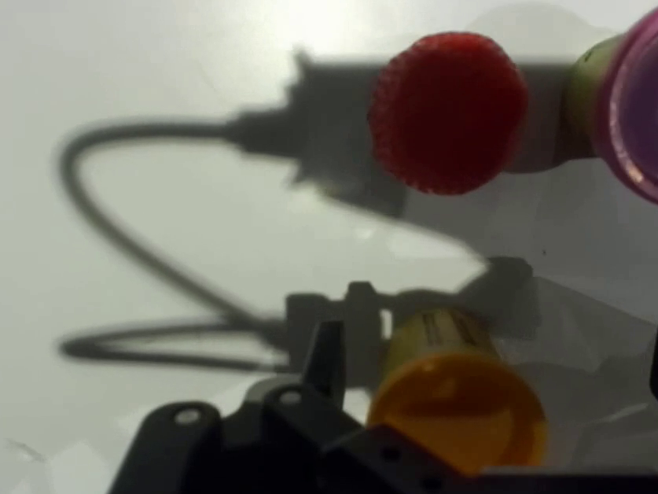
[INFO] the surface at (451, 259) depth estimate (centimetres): 19.8
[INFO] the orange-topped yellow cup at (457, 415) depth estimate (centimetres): 15.7
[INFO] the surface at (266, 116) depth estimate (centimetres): 19.1
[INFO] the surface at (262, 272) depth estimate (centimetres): 20.6
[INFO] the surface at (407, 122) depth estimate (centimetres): 15.2
